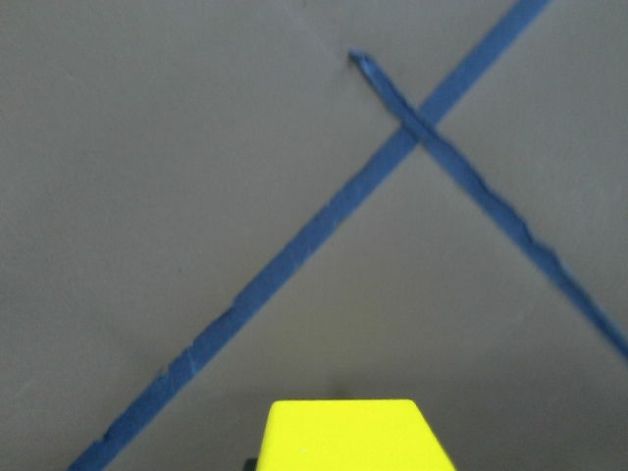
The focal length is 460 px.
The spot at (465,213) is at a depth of 17.8 cm.
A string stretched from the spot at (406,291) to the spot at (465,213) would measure 3.8 cm.
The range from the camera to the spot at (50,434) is 16.7 cm.
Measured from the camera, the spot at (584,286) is 18.2 cm away.
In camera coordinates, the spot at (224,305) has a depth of 17.1 cm.
